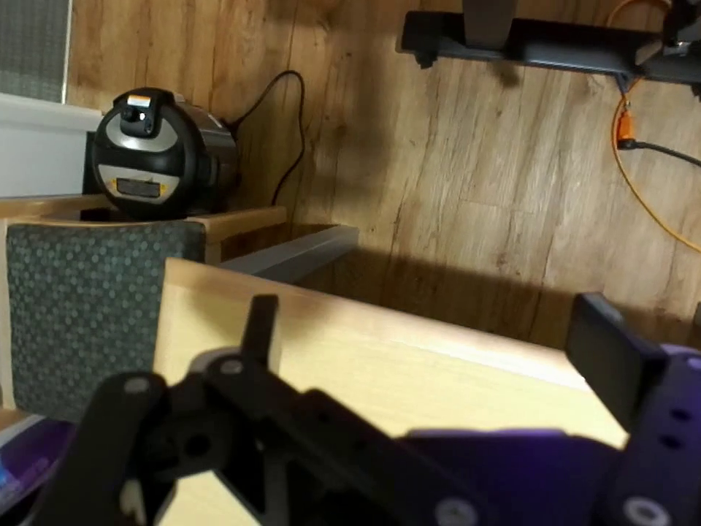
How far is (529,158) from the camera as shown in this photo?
1.237m

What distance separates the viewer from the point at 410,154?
129.1cm

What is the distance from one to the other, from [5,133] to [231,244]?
50.8 centimetres

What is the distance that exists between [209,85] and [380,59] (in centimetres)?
44.7

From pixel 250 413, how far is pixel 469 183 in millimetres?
1231

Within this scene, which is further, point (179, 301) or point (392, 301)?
point (392, 301)

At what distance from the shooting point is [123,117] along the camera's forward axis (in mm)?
1122

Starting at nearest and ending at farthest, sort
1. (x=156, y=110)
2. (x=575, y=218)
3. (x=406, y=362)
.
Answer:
(x=406, y=362) < (x=156, y=110) < (x=575, y=218)

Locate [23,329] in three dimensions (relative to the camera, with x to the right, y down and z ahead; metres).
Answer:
(-0.622, 0.126, 0.994)

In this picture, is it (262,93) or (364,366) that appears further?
(262,93)

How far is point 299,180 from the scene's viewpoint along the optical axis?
135.5 cm

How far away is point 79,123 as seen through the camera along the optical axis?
1.243 m

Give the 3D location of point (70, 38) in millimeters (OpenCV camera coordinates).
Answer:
(-758, -608, 1420)

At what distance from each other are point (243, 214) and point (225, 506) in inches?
24.67

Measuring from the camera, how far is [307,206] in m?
1.359

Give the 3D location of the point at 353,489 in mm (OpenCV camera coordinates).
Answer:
(0, 32, 76)

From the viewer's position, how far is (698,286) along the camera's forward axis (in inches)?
47.29

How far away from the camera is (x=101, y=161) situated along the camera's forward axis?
1.158m

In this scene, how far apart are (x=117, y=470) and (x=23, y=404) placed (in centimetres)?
115.2

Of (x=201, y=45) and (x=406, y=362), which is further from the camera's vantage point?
(x=201, y=45)

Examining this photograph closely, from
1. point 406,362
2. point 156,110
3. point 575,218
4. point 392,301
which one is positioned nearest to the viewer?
point 406,362

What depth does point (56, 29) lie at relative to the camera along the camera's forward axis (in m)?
1.374

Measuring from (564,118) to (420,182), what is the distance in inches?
13.36
